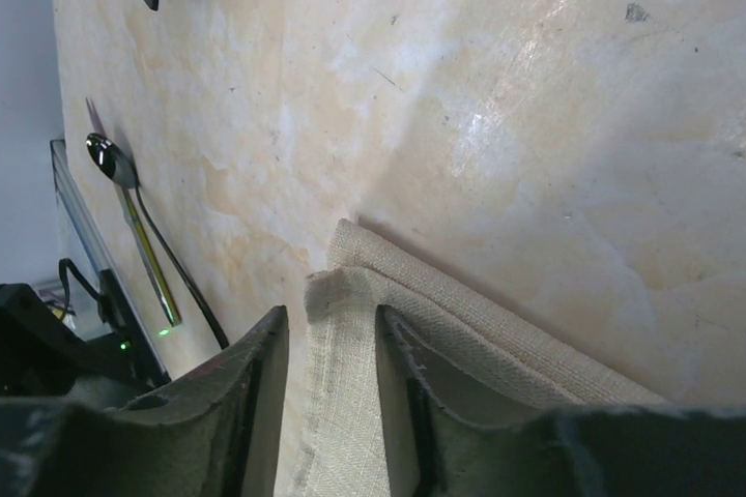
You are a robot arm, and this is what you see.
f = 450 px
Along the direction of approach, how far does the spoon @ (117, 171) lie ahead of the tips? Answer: 18.4 centimeters
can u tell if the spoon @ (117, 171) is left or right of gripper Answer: left
